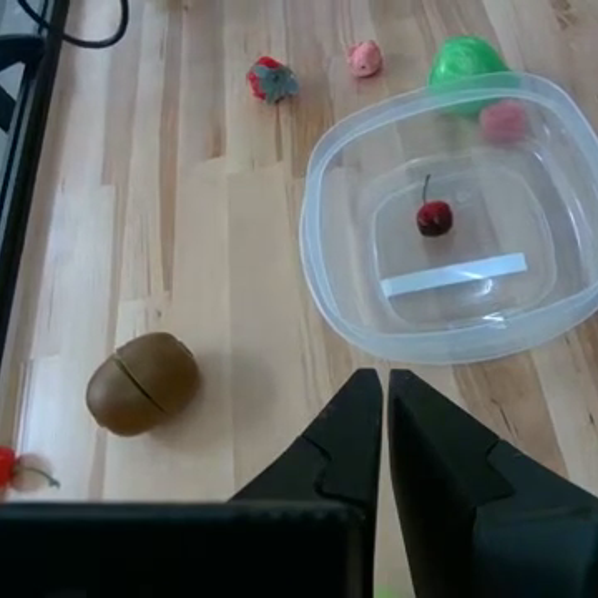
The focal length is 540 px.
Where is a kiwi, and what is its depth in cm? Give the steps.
Location: (145, 381)
Opposite edges: (92, 415), (190, 353)
Size in pixels = sqrt((190 - 92)^2 + (415 - 353)^2) = 116 px
Real size ≈ 6.3 cm
Depth = focal length * real size / size in pixels = 540 * 6.3 / 116 = 29.3 cm
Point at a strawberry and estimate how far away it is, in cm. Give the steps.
Location: (269, 77)
Opposite edges: (254, 64), (286, 96)
Size in pixels = sqrt((286 - 254)^2 + (96 - 64)^2) = 45 px
Real size ≈ 3.5 cm
Depth = focal length * real size / size in pixels = 540 * 3.5 / 45 = 42.0 cm
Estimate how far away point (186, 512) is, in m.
0.034
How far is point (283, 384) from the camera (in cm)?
32.9
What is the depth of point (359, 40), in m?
0.450
